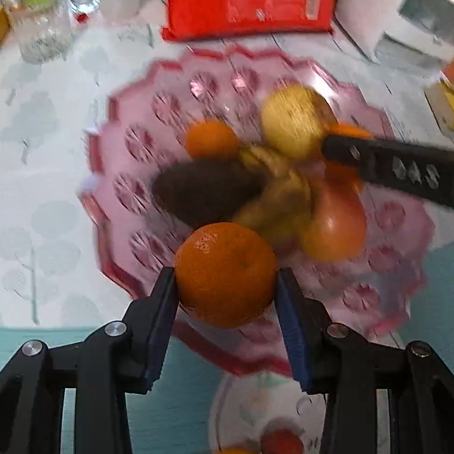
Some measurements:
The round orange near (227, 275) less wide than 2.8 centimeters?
No.
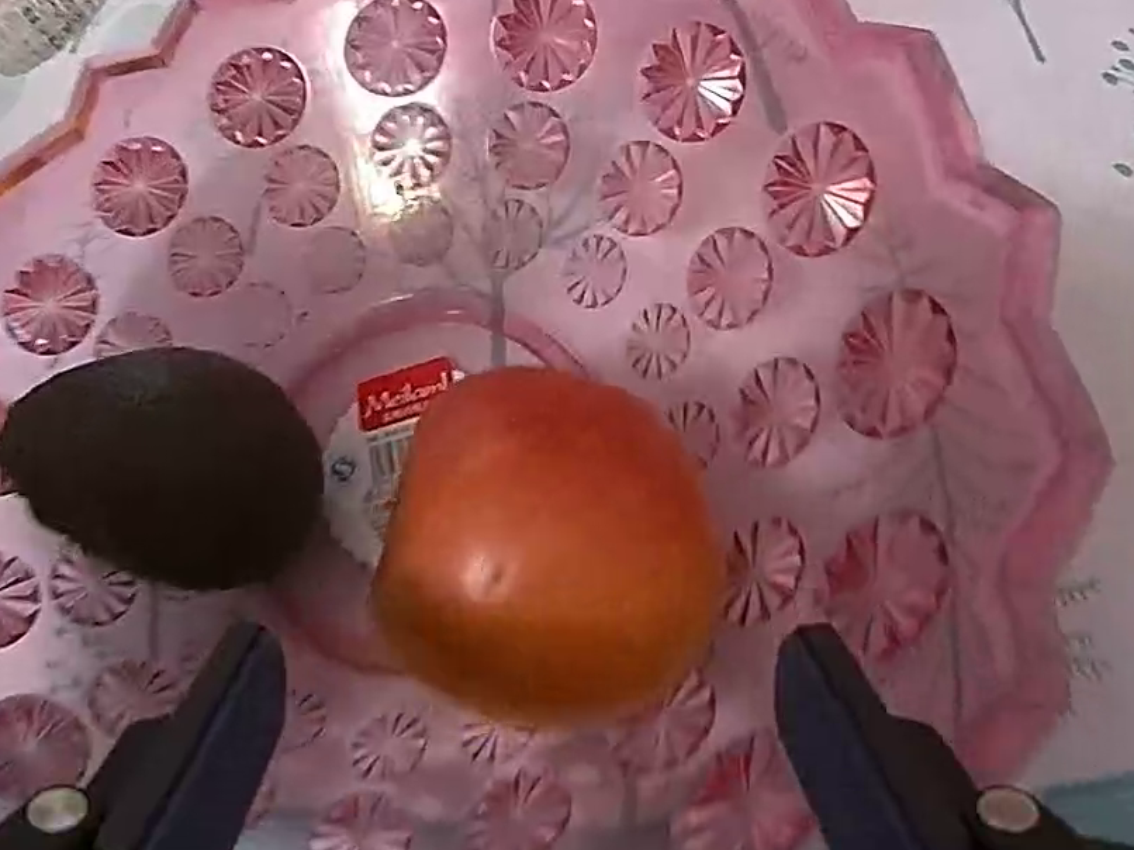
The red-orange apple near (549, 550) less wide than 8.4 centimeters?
Yes.
